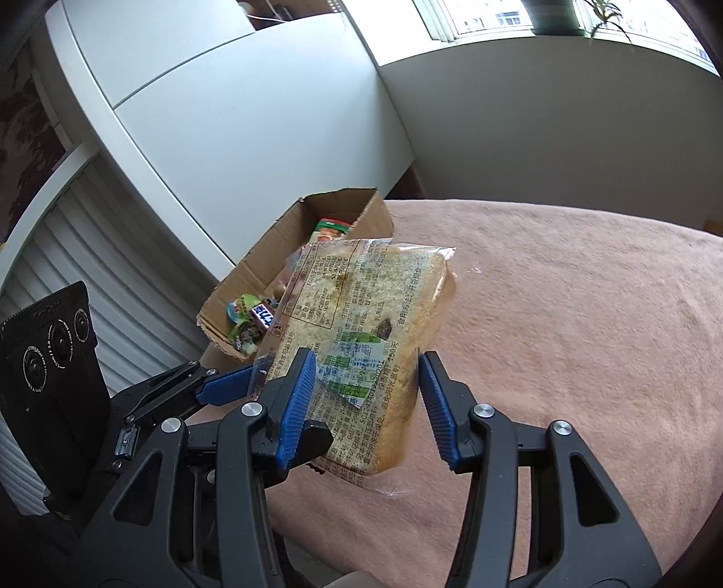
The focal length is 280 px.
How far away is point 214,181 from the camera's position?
1.217ft

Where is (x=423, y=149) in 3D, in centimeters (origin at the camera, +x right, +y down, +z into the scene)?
(18.0, -40.5, 74.3)

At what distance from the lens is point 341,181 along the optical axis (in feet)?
1.898

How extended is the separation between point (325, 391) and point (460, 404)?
0.062 meters

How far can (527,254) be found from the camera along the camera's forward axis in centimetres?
24.3

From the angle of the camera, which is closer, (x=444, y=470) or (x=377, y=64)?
(x=444, y=470)

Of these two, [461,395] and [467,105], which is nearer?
[461,395]

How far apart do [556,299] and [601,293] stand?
47 mm

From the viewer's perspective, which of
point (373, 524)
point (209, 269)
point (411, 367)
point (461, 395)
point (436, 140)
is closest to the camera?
point (461, 395)

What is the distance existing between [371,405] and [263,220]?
0.424 m

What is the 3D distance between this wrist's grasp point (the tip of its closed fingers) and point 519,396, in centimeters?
12.7

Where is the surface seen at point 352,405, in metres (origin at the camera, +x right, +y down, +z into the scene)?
(-0.005, 0.050, 0.109)

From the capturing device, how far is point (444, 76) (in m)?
0.525

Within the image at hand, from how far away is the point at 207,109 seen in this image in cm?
32.6

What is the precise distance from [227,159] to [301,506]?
46.8 centimetres

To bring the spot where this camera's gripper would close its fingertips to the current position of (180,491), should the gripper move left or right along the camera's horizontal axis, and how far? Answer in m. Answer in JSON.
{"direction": "left", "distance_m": 0.046}

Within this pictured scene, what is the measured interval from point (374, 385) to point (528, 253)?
0.731ft

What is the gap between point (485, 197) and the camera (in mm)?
755

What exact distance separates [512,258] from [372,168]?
49.4cm

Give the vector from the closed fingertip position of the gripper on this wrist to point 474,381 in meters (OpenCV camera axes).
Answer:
(0.084, 0.037, 0.063)

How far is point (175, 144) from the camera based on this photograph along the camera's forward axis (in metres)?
0.304

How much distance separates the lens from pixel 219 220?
1.284ft

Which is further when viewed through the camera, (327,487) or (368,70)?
(368,70)

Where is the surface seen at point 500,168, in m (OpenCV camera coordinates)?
(0.379, -0.320, 0.651)

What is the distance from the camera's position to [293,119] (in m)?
0.455

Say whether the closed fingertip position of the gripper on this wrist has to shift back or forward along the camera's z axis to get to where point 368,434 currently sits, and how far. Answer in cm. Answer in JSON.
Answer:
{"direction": "back", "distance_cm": 2.8}

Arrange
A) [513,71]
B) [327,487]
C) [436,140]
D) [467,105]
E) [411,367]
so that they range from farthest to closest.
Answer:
[436,140], [467,105], [513,71], [327,487], [411,367]
